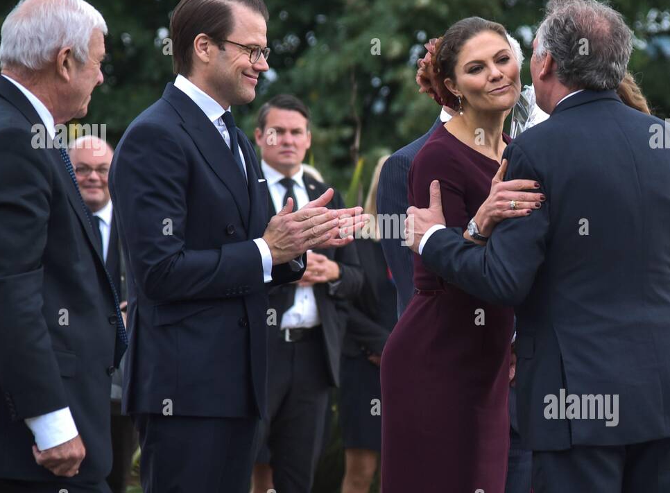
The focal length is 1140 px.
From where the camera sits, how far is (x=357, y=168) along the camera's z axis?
26.7 feet

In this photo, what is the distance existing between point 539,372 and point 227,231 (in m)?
1.10

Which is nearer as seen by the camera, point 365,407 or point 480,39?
point 480,39

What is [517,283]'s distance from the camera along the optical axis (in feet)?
10.7

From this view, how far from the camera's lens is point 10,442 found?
3.14 m

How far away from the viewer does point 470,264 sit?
3413 mm

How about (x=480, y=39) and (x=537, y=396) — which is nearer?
(x=537, y=396)

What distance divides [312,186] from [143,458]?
3008 millimetres

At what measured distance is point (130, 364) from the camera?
366 cm

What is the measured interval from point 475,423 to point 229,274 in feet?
3.50

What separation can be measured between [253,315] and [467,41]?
4.19ft

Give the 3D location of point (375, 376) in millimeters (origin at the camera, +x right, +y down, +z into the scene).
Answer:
(249, 796, 6963)

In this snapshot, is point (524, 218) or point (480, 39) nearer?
point (524, 218)

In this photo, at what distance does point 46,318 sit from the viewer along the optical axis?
316 cm

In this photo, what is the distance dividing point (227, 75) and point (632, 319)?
5.05ft

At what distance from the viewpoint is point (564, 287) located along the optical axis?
3297 millimetres

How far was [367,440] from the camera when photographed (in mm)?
6777

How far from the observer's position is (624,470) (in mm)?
3385

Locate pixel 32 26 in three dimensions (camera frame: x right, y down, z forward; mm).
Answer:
(-864, -629, 3293)

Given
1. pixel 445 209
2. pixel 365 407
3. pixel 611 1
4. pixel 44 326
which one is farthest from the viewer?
pixel 611 1

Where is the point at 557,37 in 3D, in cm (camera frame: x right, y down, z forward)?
(68, -64, 345)

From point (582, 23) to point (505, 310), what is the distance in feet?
3.49

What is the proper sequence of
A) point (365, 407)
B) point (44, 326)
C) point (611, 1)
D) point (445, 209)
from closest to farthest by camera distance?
point (44, 326)
point (445, 209)
point (365, 407)
point (611, 1)
